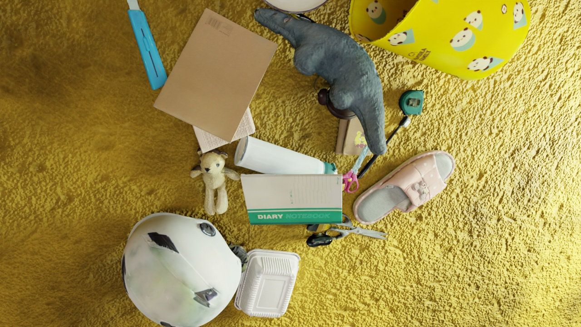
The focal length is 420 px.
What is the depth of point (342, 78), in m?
0.729
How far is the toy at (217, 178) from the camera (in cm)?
86.2
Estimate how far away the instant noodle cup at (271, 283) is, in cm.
99.6
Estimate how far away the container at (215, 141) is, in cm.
80.7
